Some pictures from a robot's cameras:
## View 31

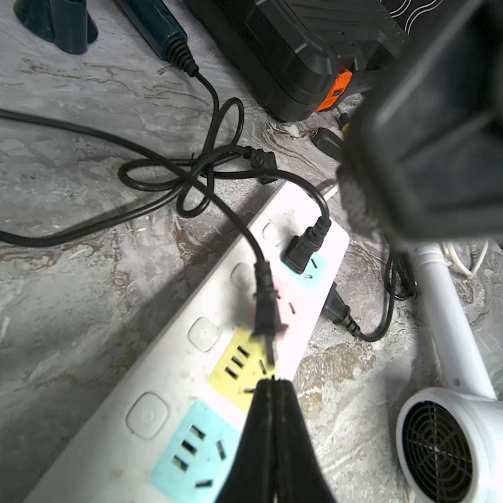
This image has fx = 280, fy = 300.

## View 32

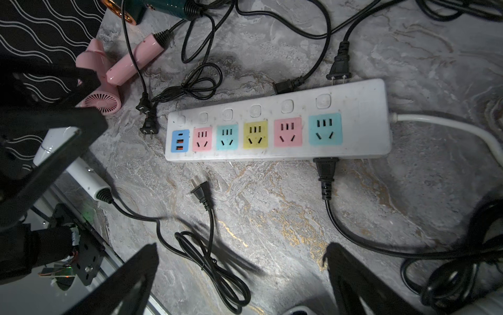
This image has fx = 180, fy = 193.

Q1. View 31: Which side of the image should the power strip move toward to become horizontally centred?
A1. right

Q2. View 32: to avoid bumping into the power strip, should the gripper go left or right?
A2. left

